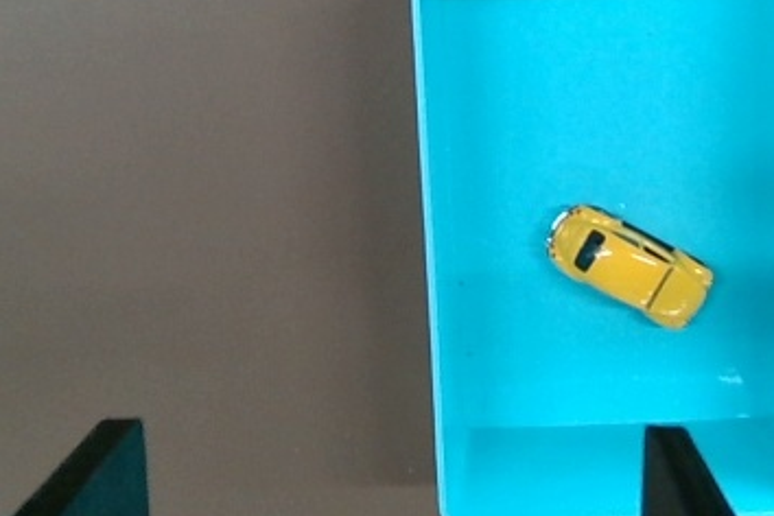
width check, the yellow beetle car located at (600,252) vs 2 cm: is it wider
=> yes
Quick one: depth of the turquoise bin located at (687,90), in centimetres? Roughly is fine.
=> 54 cm
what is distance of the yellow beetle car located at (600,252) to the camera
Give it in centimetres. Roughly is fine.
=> 52 cm
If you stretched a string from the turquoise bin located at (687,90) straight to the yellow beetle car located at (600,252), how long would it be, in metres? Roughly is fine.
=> 0.12 m
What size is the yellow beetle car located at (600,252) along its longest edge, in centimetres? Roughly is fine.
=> 10 cm
